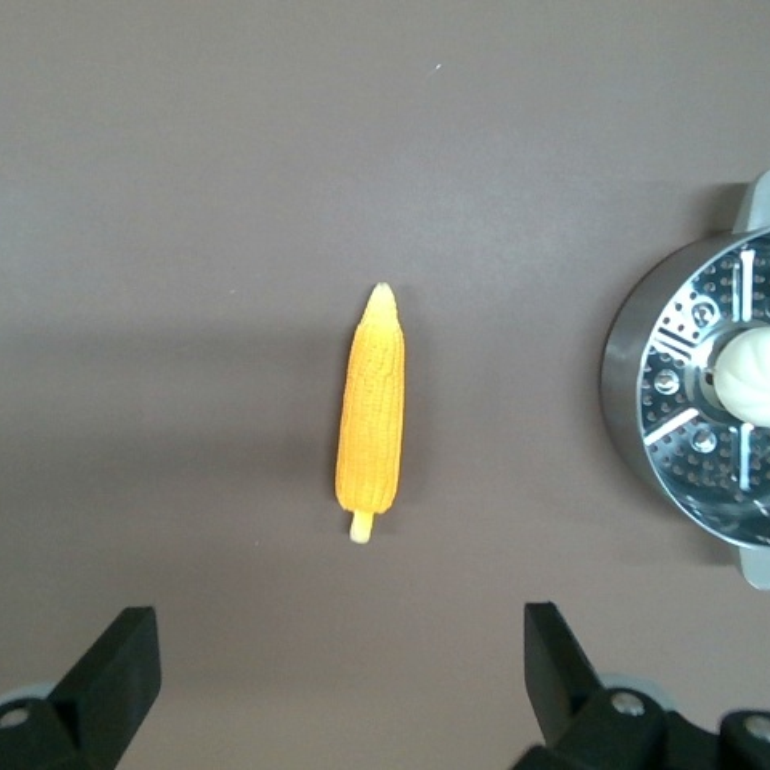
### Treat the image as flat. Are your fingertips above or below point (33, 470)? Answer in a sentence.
The fingertips appear below point (33, 470) in the image.

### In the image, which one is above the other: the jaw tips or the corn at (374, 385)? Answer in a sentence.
The corn at (374, 385) appears above the jaw tips in the image.

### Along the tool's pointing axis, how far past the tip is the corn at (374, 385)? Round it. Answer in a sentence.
Measured along the approach axis, the fingertips are short of the corn at (374, 385) by 12 inches.

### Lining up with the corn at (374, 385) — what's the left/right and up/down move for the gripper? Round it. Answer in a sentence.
To point right at the corn at (374, 385), I need to shift 0 inches right and 1 inch up.

